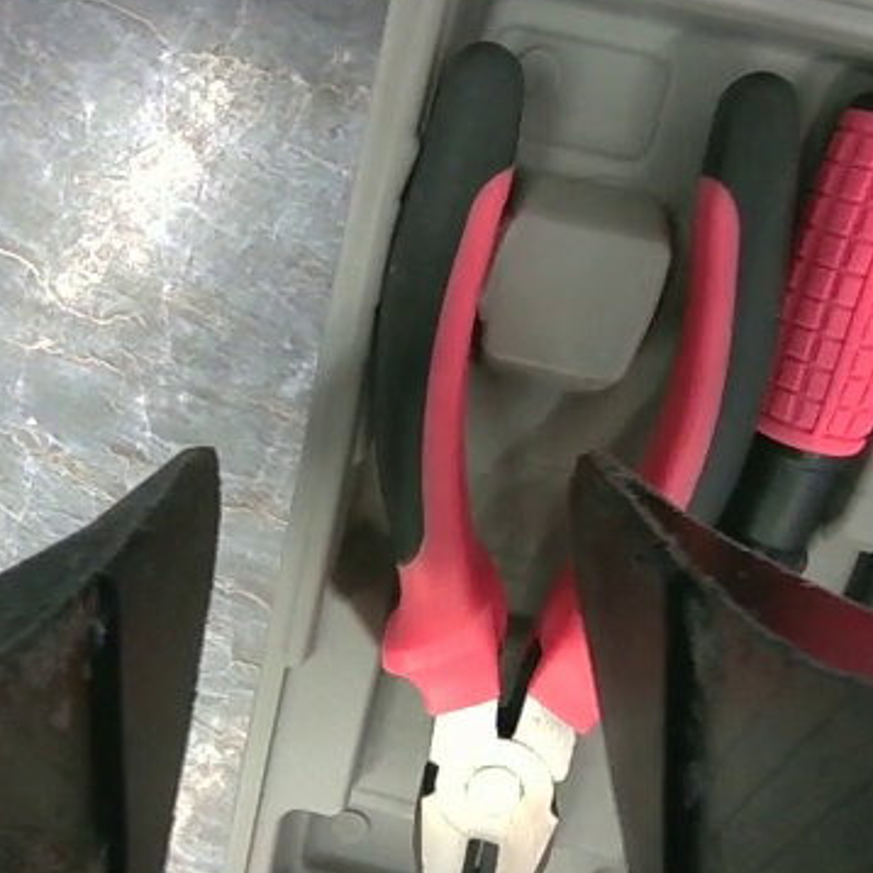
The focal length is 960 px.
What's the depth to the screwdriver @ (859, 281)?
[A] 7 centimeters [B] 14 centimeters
B
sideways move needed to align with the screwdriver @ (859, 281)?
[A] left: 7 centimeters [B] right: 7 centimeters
B
